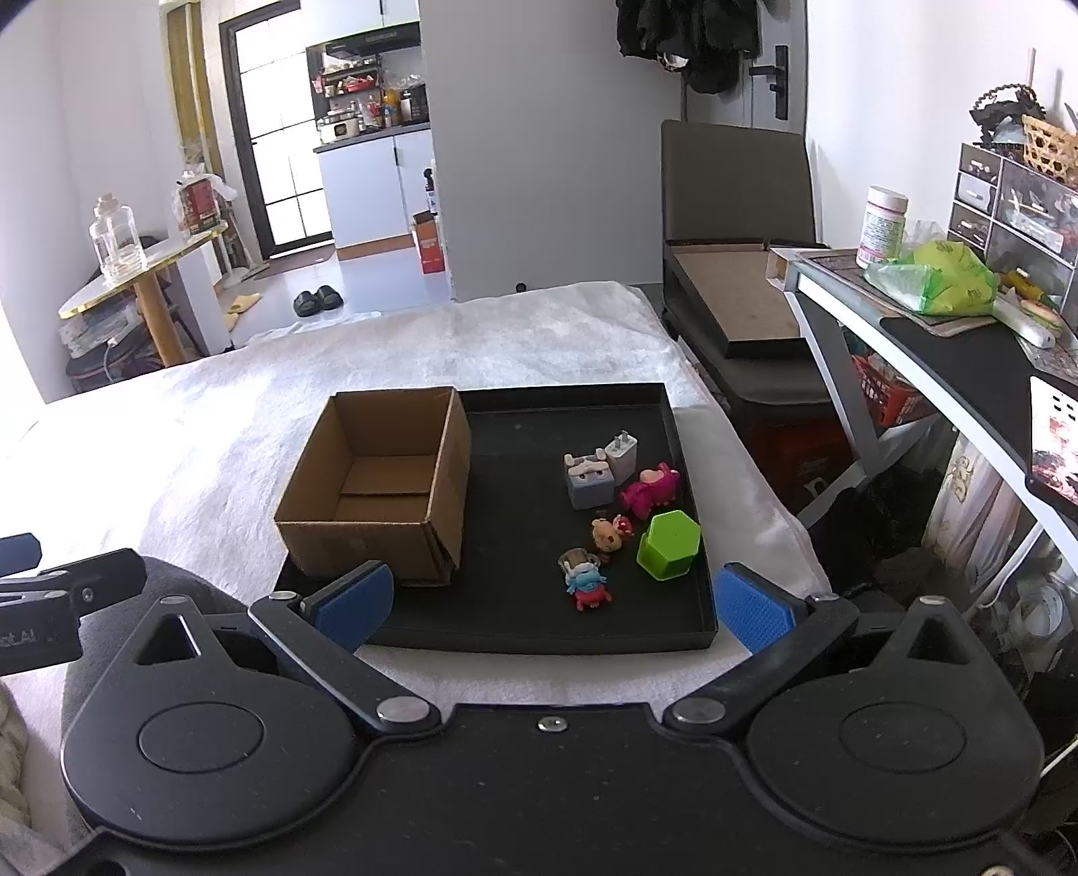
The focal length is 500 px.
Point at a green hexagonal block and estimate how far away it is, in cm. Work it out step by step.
Pixel: (668, 548)
Endpoints: (652, 576), (685, 514)
Span in pixels = √((685 - 652)² + (576 - 514)²) = 70 px
Actual span ≈ 6.2 cm
Distance = focal length · actual span / span in pixels = 500 · 6.2 / 70 = 44.3 cm
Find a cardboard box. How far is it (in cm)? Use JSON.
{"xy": [379, 478], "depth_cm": 54.7}
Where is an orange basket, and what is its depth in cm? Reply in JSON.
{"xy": [893, 403], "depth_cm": 56.8}
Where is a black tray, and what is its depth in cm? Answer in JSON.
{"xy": [506, 600], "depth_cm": 43.1}
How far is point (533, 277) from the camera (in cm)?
184.3
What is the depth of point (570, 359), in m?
0.746
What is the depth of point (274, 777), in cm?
3.9
